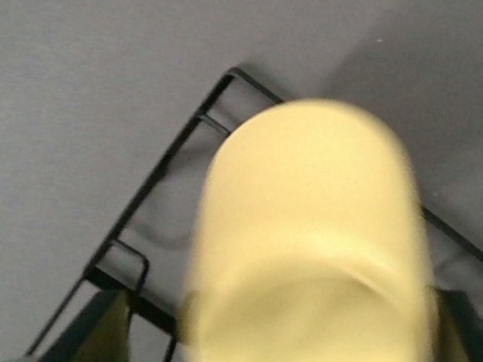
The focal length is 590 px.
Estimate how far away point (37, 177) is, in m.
0.289
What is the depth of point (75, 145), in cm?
28.6
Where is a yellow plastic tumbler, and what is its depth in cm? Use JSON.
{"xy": [309, 312], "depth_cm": 14.1}
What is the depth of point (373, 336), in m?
0.140
